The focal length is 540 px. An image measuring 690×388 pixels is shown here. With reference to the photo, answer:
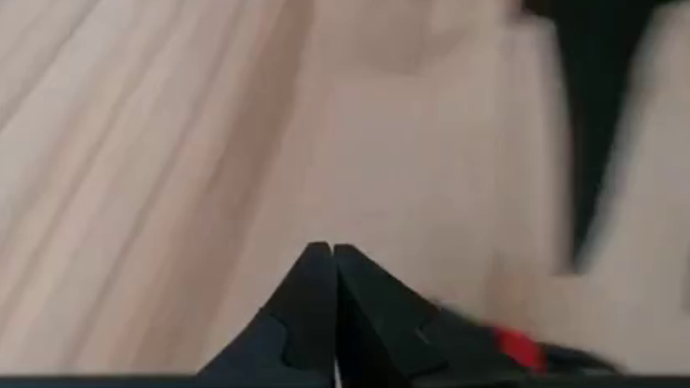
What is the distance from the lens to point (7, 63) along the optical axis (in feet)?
0.953

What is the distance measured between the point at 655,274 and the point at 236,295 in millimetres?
190

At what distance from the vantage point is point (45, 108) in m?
0.275

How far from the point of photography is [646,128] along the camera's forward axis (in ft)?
1.016

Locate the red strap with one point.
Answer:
(518,350)

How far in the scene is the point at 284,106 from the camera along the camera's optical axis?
0.960ft

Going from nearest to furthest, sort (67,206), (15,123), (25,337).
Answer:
(25,337) < (67,206) < (15,123)

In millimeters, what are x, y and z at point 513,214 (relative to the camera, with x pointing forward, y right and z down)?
(270, 80, 10)

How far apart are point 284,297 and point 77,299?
18.1 cm

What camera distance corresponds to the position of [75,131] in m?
0.269

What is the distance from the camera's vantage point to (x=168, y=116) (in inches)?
11.06

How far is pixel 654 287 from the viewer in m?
0.257

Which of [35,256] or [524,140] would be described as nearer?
[35,256]

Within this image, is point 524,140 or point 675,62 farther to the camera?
point 675,62

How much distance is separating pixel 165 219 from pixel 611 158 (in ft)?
0.615

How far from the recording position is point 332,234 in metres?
0.253

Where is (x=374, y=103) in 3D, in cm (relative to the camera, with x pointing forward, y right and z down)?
(30.0, 1.5, -5.0)

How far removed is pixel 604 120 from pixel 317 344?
0.099 metres
